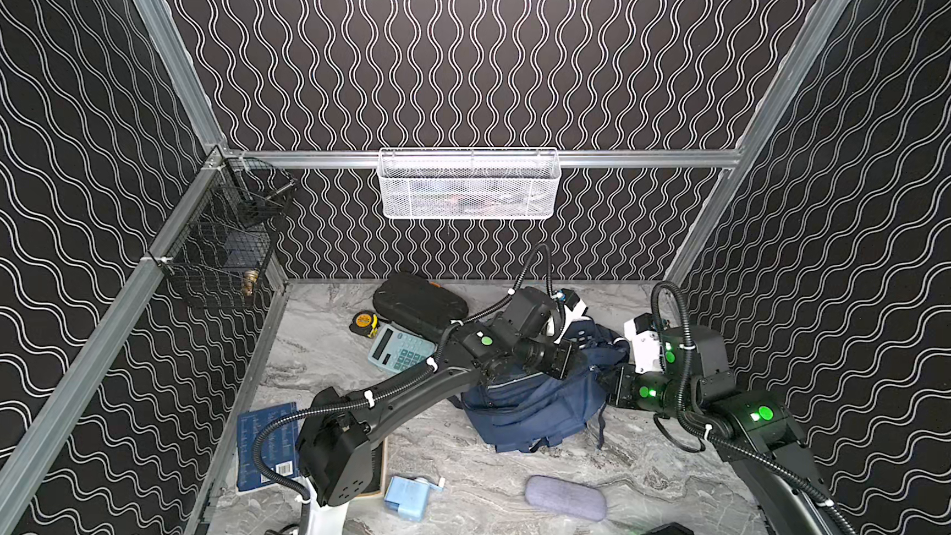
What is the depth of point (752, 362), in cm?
91.9
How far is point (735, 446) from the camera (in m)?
0.435
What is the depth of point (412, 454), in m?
0.904
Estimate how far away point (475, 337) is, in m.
0.588
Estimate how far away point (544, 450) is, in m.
0.908
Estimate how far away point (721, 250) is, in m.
1.036
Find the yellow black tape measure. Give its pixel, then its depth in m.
(366, 323), 1.090 m
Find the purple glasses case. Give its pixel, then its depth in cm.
(580, 500), 81.0 cm
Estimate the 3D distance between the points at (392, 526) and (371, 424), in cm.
44.5
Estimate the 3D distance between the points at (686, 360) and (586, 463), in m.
0.470
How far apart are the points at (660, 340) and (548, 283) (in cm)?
20.6
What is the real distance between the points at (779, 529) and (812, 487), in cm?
10.8
